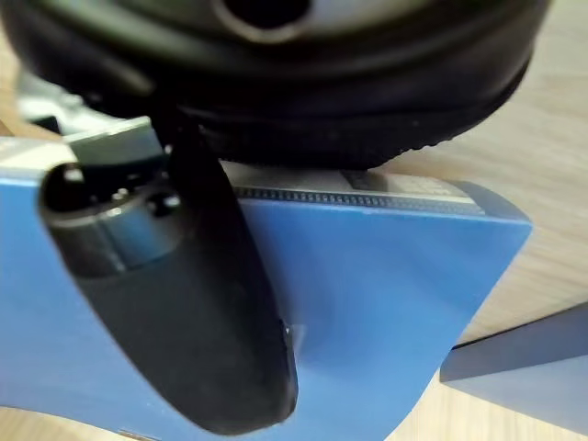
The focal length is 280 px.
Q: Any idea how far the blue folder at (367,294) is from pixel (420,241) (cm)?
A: about 2.6 cm
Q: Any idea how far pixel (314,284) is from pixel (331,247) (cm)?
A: about 1.6 cm
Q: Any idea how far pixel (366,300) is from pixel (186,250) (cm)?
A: about 5.6 cm
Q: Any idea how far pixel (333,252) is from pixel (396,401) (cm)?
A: about 11.2 cm
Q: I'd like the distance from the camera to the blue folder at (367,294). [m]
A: about 0.082 m
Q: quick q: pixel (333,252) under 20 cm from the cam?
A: yes
